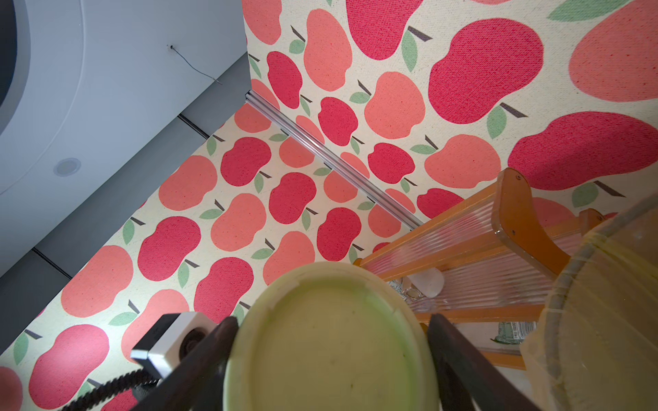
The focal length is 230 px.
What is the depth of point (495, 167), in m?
0.496
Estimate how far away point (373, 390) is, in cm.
8.2
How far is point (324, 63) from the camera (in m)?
0.581
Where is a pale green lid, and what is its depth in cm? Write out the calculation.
Position in the image: (330, 346)
Endpoints: (236, 336), (425, 336)
Size in the image = 425 − 236 = 189 px
Actual size ≈ 6.9 cm
Depth = focal length × actual size ÷ size in the image = 230 × 6.9 ÷ 189 = 8.4 cm
